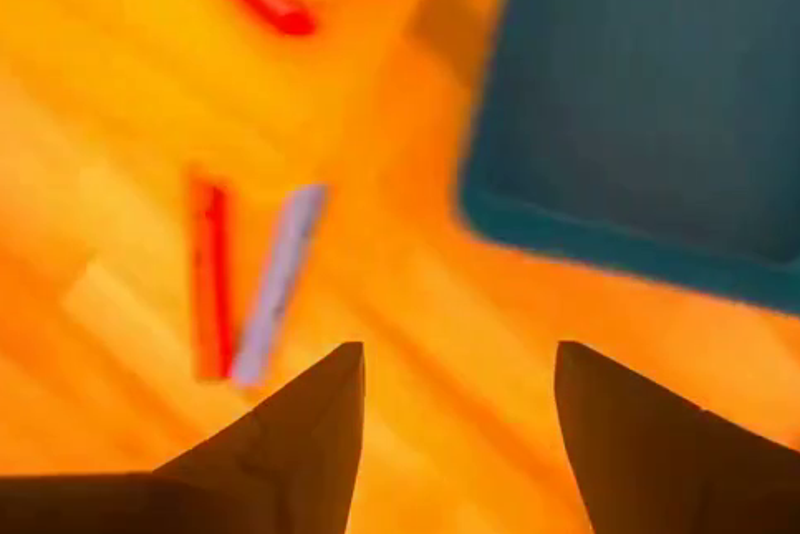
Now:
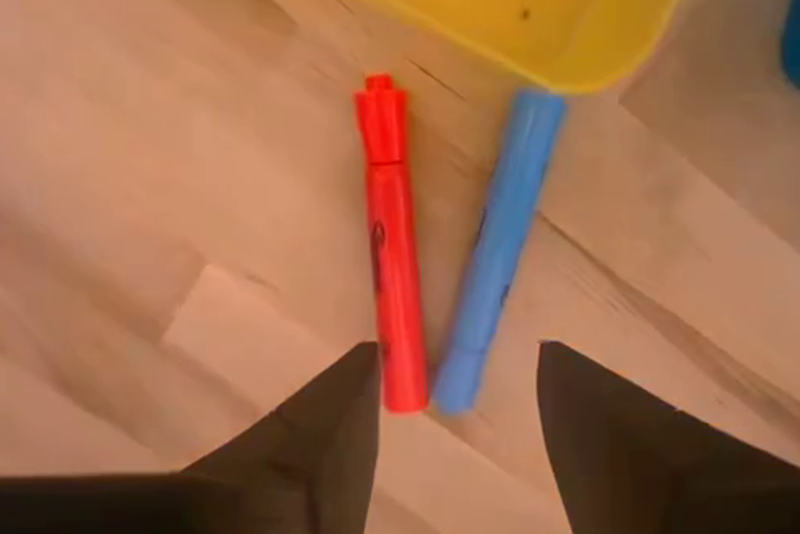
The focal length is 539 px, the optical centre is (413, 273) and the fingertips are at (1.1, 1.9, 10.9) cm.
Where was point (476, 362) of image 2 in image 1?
[261, 354]
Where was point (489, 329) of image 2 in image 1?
[267, 332]
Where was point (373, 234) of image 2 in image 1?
[195, 259]
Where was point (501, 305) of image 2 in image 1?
[276, 317]
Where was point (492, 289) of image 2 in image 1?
[269, 305]
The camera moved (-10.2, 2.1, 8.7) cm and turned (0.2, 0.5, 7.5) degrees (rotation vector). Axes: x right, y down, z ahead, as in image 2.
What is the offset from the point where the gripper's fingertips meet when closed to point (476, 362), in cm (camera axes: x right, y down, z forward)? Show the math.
Match in image 1: (261, 354)
Lens distortion: small
Without the rotation = (261, 354) rotated by (-0.2, -0.5, -7.5) degrees = (268, 376)
Shift in x = 268 - 476 = -208 px
Pixels from centre = 268 - 413 = -145 px
Depth = (focal length * move right - pixels from centre * move ahead) / shift = (539 * (-10.2) - (-145) * 8.7) / (-208) = (-5497.8 - (-1261.5)) / (-208) = -4236.3 / (-208) = 20.4 cm
Right of the camera = (x - centre x) * depth / focal length = (476 - 413) * 20.4 / 539 = 2.4 cm
Down from the camera = (y - centre y) * depth / focal length = (362 - 273) * 20.4 / 539 = 3.4 cm
From the fingertips = (right, down, depth) - fingertips = (2.4, 3.4, 20.4) - (1.1, 1.9, 10.9) = (1.3, 1.5, 9.5) cm
Between the fingers? no
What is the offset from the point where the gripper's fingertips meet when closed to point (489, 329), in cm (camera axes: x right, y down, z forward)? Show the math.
Match in image 1: (267, 332)
Lens distortion: small
Without the rotation = (267, 332) rotated by (-0.2, -0.5, -7.5) degrees = (271, 353)
Shift in x = 271 - 489 = -218 px
Pixels from centre = 271 - 413 = -142 px
Depth = (focal length * move right - pixels from centre * move ahead) / shift = (539 * (-10.2) - (-142) * 8.7) / (-218) = (-5497.8 - (-1235.4)) / (-218) = -4262.4 / (-218) = 19.6 cm
Right of the camera = (x - centre x) * depth / focal length = (489 - 413) * 19.6 / 539 = 2.8 cm
Down from the camera = (y - centre y) * depth / focal length = (329 - 273) * 19.6 / 539 = 2.0 cm
From the fingertips = (right, down, depth) - fingertips = (2.8, 2.0, 19.6) - (1.1, 1.9, 10.9) = (1.7, 0.1, 8.7) cm
Between the fingers? no
